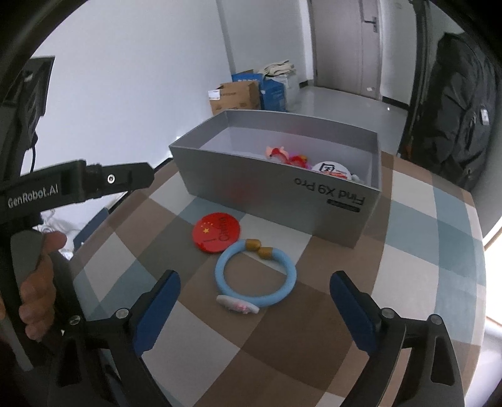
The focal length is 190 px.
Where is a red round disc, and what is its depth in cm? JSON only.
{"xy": [216, 231], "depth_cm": 16.3}
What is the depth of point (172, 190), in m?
0.215
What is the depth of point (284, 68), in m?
1.037
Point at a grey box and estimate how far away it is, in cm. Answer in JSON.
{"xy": [222, 163], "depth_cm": 14.3}
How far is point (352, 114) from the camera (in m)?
1.306
